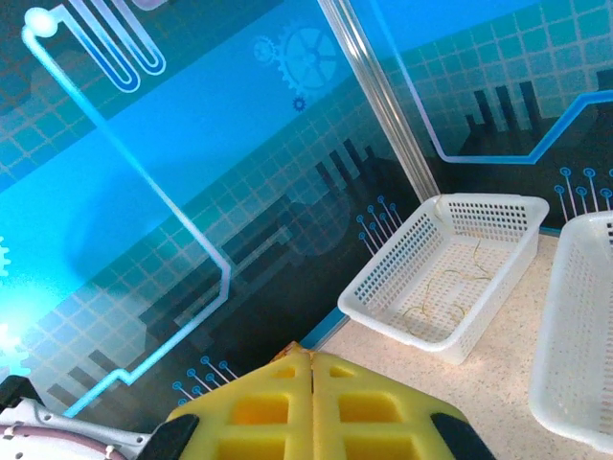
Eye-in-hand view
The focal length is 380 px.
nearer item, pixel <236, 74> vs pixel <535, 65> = Pixel <535, 65>.
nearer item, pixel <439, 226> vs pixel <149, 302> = Pixel <149, 302>.
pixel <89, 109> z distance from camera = 0.611 m.
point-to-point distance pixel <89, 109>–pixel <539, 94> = 0.722 m.
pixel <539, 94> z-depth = 0.580 m.
